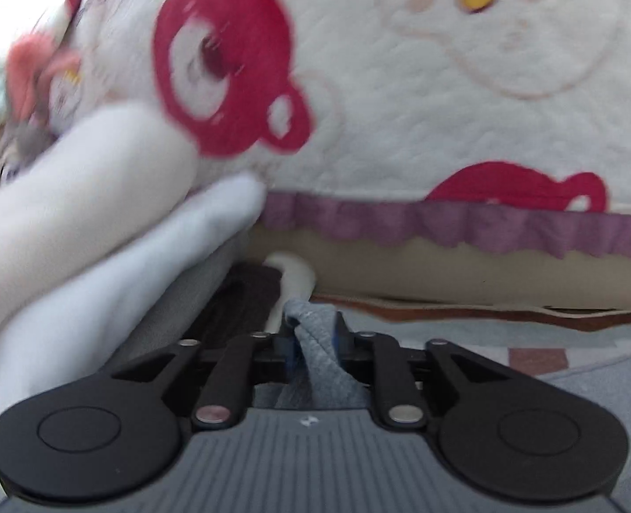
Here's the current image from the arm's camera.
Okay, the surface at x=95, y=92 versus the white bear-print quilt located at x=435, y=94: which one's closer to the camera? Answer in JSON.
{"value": "white bear-print quilt located at x=435, y=94"}

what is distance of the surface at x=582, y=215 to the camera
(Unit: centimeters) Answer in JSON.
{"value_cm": 23.1}

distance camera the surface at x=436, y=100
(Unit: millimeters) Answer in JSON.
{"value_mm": 241}

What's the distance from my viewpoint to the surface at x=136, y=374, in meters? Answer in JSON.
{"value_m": 0.078}

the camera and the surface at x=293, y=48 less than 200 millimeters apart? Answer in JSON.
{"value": false}

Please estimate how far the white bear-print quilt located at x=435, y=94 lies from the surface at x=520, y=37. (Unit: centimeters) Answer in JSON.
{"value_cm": 9.6}

